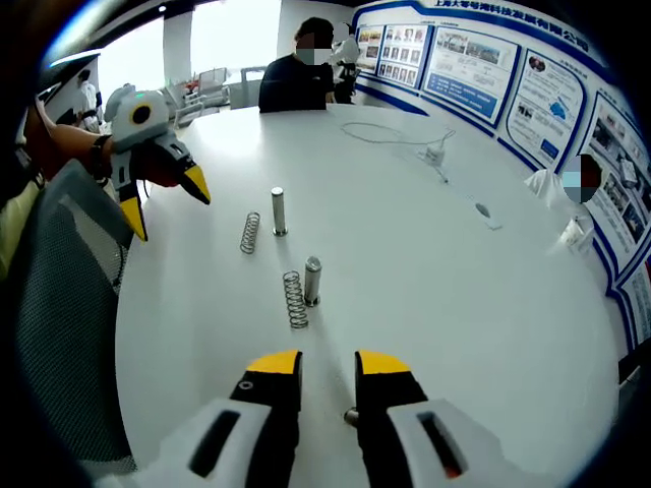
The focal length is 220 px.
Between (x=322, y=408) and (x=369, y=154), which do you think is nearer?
(x=322, y=408)

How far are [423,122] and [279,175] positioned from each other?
77.1 centimetres

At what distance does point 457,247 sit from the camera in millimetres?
261

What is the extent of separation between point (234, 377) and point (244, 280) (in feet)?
0.310

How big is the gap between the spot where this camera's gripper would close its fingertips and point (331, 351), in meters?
0.045

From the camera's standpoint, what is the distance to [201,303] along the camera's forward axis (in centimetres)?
17.4

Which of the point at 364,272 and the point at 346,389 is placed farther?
the point at 364,272

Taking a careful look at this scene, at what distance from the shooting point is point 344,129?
1.621 feet

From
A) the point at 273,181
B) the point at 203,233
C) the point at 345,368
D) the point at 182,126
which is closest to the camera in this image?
the point at 345,368

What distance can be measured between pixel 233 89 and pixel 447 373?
265.8cm

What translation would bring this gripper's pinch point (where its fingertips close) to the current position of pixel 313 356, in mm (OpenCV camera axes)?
(-17, 24, 34)

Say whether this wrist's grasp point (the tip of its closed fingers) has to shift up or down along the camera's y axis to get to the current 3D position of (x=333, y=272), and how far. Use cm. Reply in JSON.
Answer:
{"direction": "up", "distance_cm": 4.0}

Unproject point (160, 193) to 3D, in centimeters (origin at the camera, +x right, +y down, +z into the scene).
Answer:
(-28.8, -9.8, 27.2)

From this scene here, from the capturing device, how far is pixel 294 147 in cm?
39.1

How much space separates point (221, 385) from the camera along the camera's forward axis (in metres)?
0.131

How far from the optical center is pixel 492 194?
40.2cm

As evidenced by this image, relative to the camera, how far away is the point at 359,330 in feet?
0.585

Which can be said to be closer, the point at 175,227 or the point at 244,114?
the point at 175,227

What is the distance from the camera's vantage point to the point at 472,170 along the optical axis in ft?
1.547

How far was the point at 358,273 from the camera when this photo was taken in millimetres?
217

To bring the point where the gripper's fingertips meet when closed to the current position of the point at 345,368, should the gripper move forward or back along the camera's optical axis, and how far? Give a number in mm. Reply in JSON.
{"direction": "forward", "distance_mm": 30}

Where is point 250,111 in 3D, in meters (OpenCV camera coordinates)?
(-0.267, -0.476, 0.582)

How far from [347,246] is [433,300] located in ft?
0.370

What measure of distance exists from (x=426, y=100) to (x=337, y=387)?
3.031 metres

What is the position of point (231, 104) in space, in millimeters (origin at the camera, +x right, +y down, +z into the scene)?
(-1131, -1700, 1861)

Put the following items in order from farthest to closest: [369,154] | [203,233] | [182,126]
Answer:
[182,126], [369,154], [203,233]
